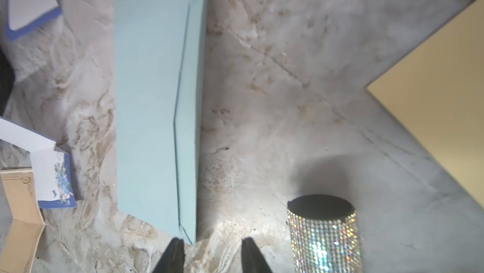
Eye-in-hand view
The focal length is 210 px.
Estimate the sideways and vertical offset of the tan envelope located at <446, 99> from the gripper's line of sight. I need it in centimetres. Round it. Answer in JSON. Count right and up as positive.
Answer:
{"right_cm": 12, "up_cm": 5}
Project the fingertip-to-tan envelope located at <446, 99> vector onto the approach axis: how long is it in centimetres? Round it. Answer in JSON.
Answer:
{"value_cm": 4}
